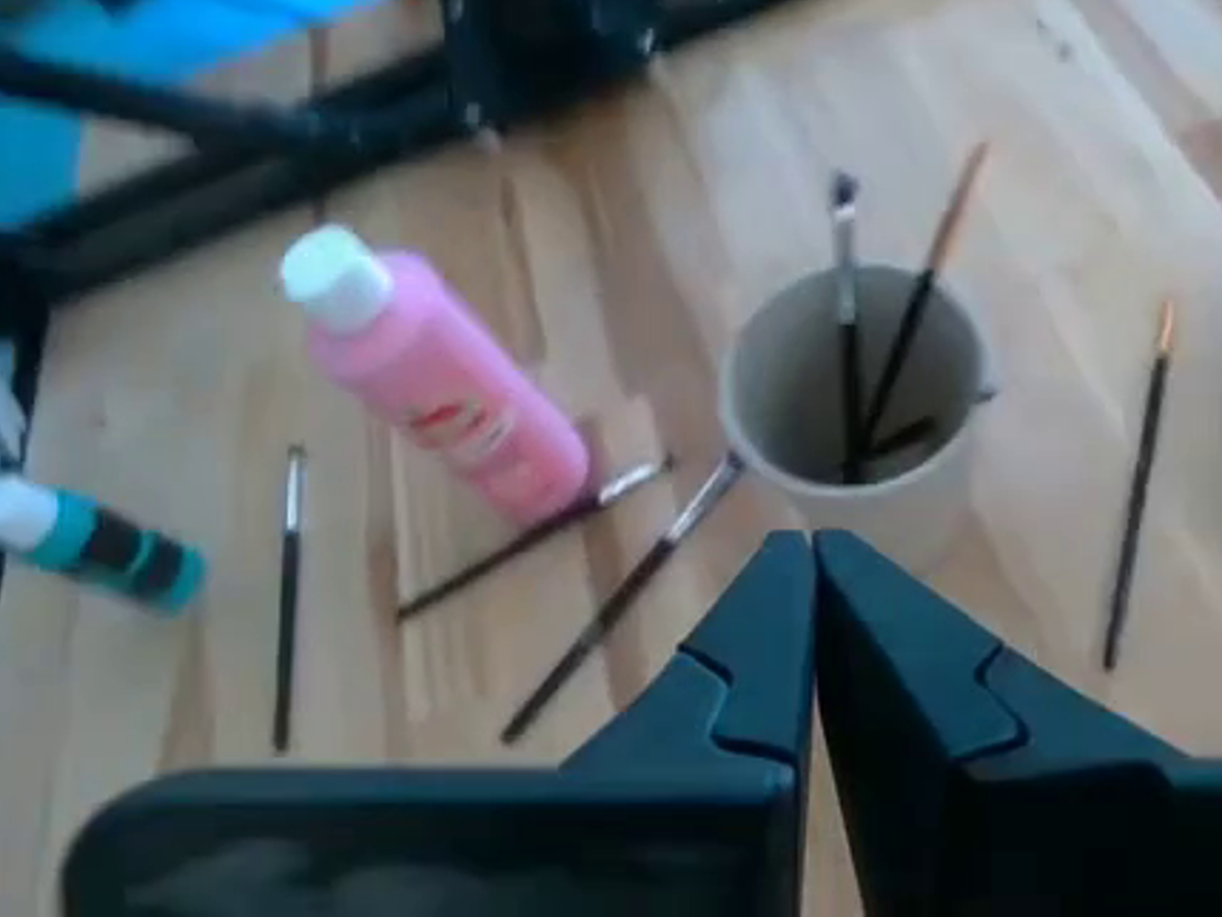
### Work out how far the cup is from the camera's viewpoint. Answer in mm.
roughly 280 millimetres

### Work out how far the paintbrush @ [949, 229] is from the camera's viewpoint. Answer in mm.
roughly 419 millimetres

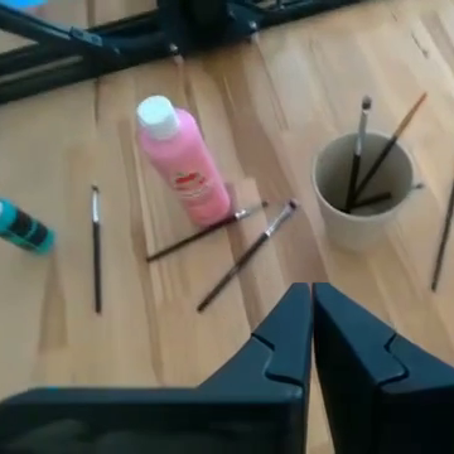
### Work out how far the pink bottle is from the camera's viewpoint. Answer in mm.
roughly 319 millimetres

### Work out how far the cup is from the camera's viewpoint. Answer in mm.
roughly 343 millimetres

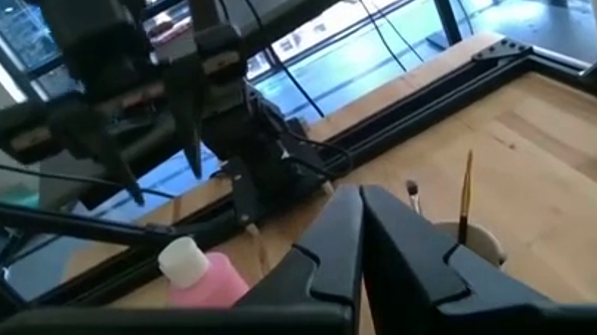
### Work out how far the white cap @ [182, 258] is from the camera's viewpoint. Answer in mm.
roughly 315 millimetres

### Work out how far the pale pink bottle is from the camera's viewpoint. Answer in mm.
roughly 317 millimetres

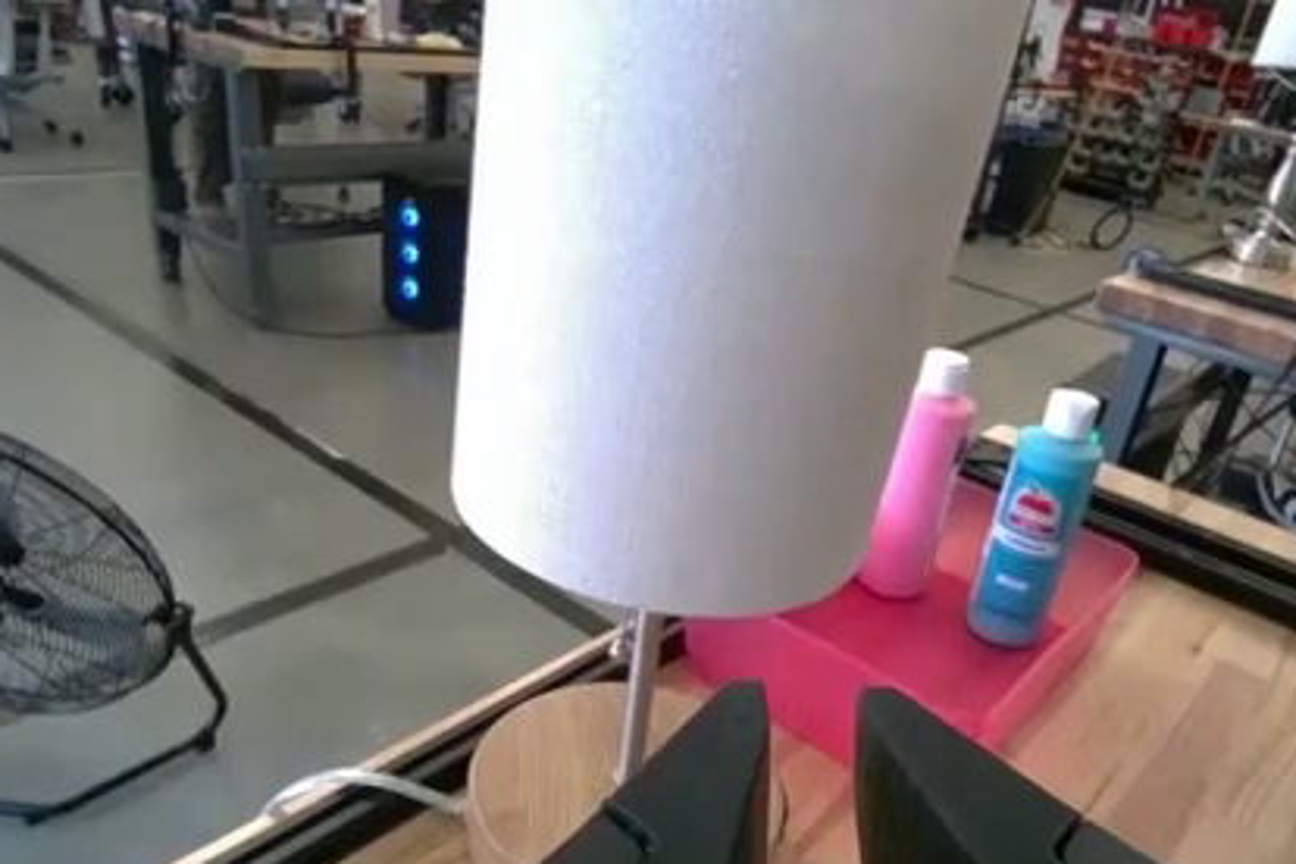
### Work out how far the pink tray is from the camera's viewpoint. Answer in mm.
roughly 648 millimetres

### Work out how far the pink bottle @ [893, 574] is from the camera's viewpoint. Answer in mm.
roughly 681 millimetres

